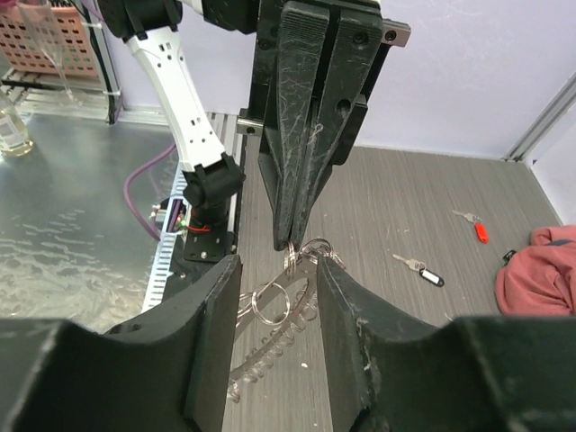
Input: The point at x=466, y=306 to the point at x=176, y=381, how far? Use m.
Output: 0.669
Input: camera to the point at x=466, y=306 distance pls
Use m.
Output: 0.622
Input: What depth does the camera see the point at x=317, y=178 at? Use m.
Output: 0.189
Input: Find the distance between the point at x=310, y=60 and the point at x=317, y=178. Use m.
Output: 0.059
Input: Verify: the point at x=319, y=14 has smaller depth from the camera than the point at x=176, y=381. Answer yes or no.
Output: no
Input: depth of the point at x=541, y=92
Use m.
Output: 0.797
